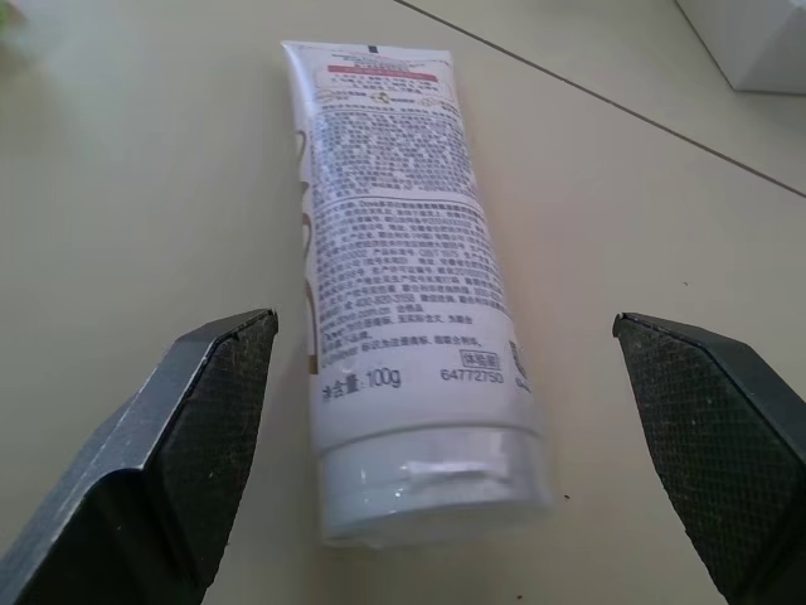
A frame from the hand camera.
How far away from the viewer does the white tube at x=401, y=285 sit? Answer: 10.0 cm.
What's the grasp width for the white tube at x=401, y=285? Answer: 4.3 cm.
